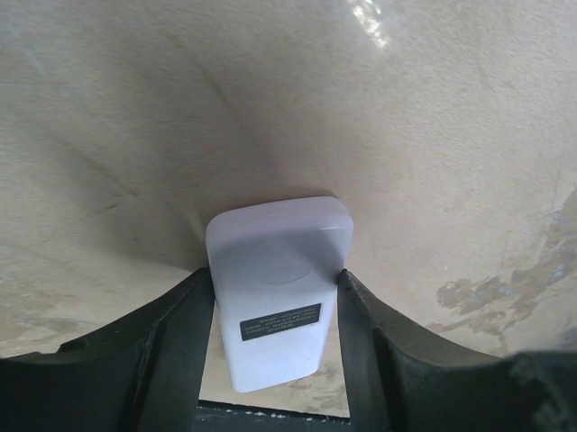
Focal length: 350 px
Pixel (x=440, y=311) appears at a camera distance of 23.4 cm.
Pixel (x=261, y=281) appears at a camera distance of 13.4 cm.
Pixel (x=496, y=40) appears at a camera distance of 10.5 cm.
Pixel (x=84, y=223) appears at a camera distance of 11.9 cm.
